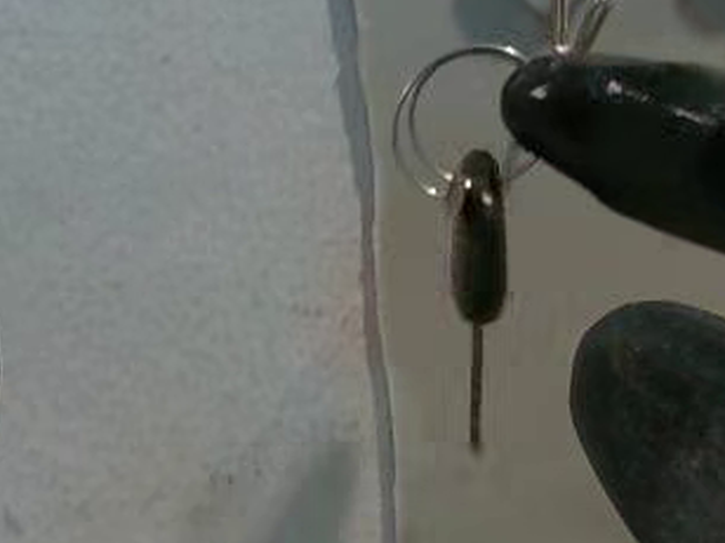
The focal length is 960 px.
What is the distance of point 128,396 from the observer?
0.803ft

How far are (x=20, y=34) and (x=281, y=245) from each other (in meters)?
0.085

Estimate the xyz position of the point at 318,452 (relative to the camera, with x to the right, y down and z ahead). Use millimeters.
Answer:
(-12, 50, 266)

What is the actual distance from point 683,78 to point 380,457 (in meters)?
0.143

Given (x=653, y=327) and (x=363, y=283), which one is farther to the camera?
(x=363, y=283)

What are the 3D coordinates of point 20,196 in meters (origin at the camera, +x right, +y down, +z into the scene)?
(-0.084, -0.018, 0.226)

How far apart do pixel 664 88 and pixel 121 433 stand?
0.156 metres

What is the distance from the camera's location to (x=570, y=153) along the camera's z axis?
178 millimetres

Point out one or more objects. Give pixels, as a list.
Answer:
- key ring (446,111)

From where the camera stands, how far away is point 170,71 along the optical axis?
0.765 ft

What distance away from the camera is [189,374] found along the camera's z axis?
0.249 metres

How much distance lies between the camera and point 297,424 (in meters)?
0.262

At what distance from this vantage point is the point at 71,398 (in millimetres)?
240

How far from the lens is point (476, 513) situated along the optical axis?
28.3 centimetres

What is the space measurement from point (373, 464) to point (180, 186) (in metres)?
0.095

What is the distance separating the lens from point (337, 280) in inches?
10.14

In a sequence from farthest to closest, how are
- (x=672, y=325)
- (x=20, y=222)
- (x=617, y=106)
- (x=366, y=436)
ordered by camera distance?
(x=366, y=436)
(x=20, y=222)
(x=617, y=106)
(x=672, y=325)

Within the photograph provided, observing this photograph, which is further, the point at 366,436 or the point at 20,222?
the point at 366,436
